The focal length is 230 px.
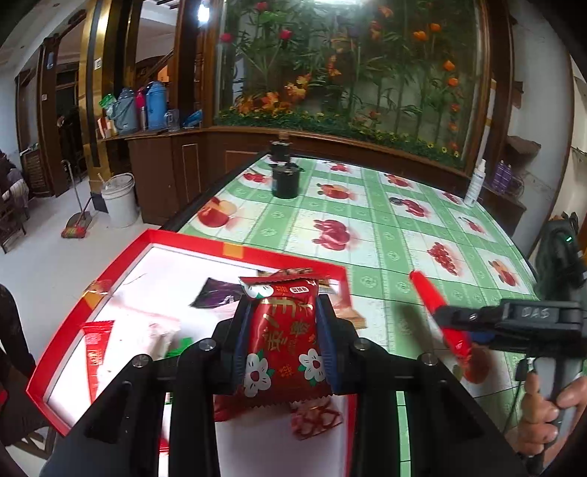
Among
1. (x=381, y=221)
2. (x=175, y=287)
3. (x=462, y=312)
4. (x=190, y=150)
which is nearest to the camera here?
(x=462, y=312)

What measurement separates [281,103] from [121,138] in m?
1.17

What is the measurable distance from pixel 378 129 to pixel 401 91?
319mm

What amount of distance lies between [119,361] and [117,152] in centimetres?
213.7

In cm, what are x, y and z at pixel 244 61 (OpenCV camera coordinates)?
(-29.7, -112.5, 110.9)

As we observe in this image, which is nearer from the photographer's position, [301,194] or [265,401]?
[265,401]

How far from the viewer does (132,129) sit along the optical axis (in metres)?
1.23

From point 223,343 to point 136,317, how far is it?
0.10m

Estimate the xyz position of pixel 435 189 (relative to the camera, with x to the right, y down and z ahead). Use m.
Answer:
(0.492, -0.170, 0.675)

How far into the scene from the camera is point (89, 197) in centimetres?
176.3

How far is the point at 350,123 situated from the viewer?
4.146ft

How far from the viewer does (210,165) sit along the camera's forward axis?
144.0 cm

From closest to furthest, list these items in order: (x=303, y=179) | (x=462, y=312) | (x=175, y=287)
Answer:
(x=462, y=312)
(x=175, y=287)
(x=303, y=179)

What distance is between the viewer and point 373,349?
74 millimetres

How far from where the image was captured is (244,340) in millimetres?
85

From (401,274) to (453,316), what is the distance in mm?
166

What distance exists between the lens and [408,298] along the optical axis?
0.27 meters

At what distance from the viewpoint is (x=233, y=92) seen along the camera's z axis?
1.25 m

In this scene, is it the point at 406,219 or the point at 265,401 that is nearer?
the point at 265,401

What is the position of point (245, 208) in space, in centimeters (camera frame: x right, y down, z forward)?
(-8.9, -5.6, 41.6)

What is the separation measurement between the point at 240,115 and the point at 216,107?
18.3cm

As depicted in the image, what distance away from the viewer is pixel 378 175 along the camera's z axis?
683 mm

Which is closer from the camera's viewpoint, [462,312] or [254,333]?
[254,333]
